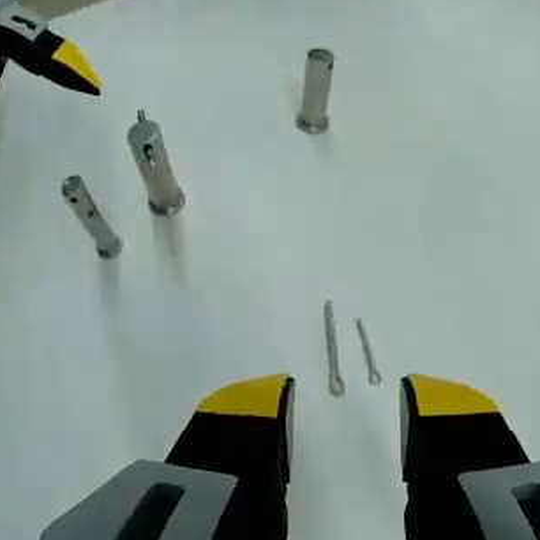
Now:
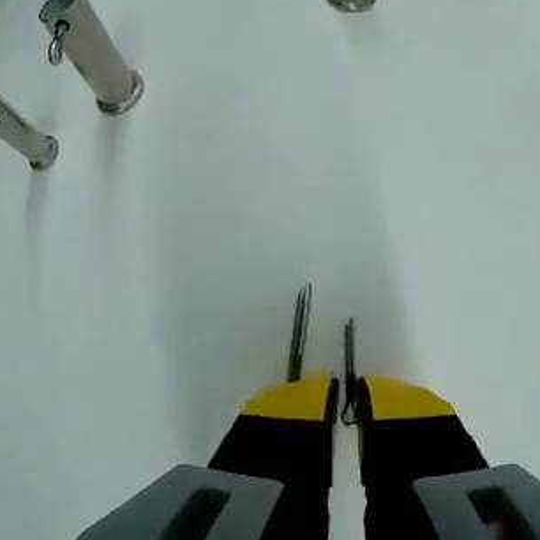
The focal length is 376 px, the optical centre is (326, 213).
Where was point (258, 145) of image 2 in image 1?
[276, 228]
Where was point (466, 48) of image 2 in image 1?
[395, 146]
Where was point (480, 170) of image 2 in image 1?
[418, 221]
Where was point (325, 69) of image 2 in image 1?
[308, 175]
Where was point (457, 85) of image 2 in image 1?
[394, 172]
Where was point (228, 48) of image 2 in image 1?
[239, 167]
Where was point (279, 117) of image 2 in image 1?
[286, 209]
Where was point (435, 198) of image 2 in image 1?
[393, 243]
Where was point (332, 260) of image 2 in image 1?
[339, 289]
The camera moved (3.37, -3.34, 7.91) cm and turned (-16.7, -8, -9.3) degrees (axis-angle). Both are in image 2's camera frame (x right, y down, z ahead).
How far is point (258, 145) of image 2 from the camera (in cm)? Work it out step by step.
In image 1: (276, 228)
Lens distortion: small
Corrected for the turn = (276, 228) rotated by (16.7, 8, 9.3) degrees = (335, 113)
Disparity in x = 335 − 258 = 77 px
Pixels from centre = 335 − 326 = 9 px
Depth = (focal length × move right − pixels from centre × move ahead) / disparity = (376 × 3.37 − 9 × 7.91) / 77 = (1267.12 − 71.19) / 77 = 1195.93 / 77 = 15.5 cm
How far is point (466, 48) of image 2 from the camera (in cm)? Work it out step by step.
In image 1: (395, 146)
Lens distortion: too large to triangulate
Estimated depth ≈ 17.4 cm
